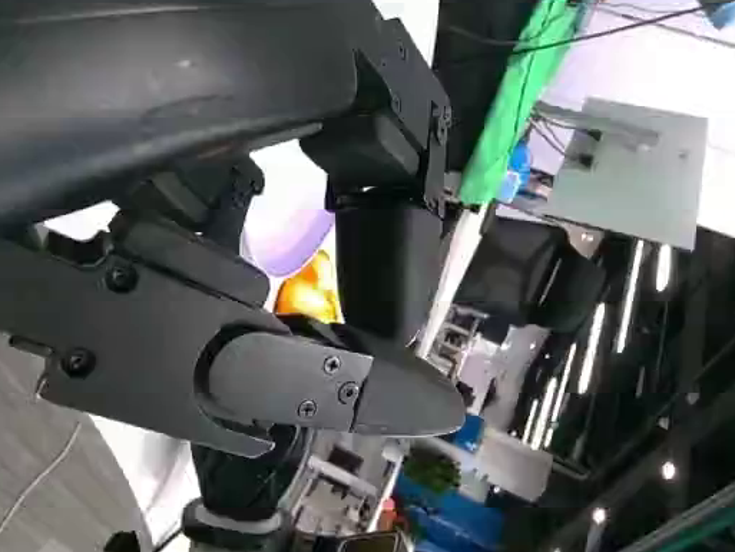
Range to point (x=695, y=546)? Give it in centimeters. 334.2
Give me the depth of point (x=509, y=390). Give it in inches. 243.4
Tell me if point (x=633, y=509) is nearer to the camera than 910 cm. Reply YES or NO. YES
